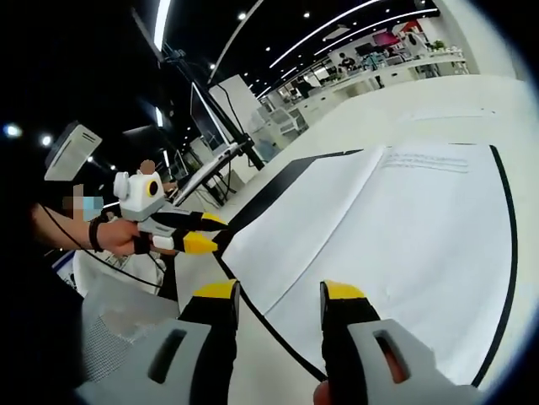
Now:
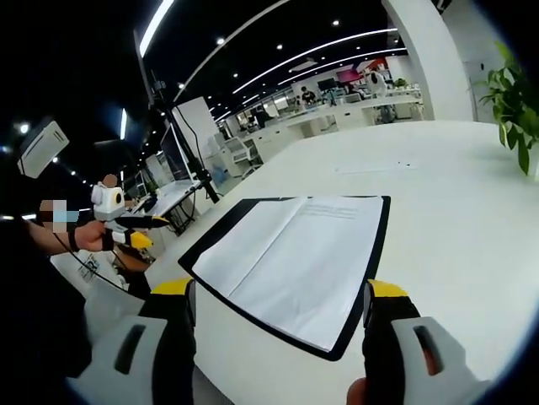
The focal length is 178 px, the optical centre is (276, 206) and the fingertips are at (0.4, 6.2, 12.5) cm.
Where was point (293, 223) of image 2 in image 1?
[375, 179]
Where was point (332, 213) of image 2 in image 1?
[431, 163]
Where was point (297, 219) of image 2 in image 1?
[381, 174]
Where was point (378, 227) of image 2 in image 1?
[503, 185]
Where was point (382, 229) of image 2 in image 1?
[507, 188]
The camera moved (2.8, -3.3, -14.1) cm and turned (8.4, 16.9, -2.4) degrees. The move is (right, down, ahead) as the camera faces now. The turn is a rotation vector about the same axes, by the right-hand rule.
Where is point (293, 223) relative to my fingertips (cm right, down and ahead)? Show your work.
In image 1: (375, 179)
Lens distortion: too large to triangulate
Estimated depth: about 37.5 cm
Right of the camera = (x - centre x) * depth / focal length = (293 - 276) * 37.5 / 178 = 3.6 cm
Down from the camera = (y - centre y) * depth / focal length = (223 - 206) * 37.5 / 178 = 3.6 cm
From the fingertips = (right, down, depth) - fingertips = (3.6, 3.6, 37.5) - (0.4, 6.2, 12.5) = (3.2, -2.6, 25.0) cm
Is that point where the fingertips would close? no
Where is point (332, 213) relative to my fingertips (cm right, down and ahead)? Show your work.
In image 1: (431, 163)
Lens distortion: too large to triangulate
Estimated depth: about 34.8 cm
Right of the camera: about 11.3 cm
Down from the camera: about 1.4 cm
From the fingertips = (right, down, depth) - fingertips = (11.3, 1.4, 34.8) - (0.4, 6.2, 12.5) = (10.9, -4.8, 22.3) cm
Is that point where the fingertips would close? no
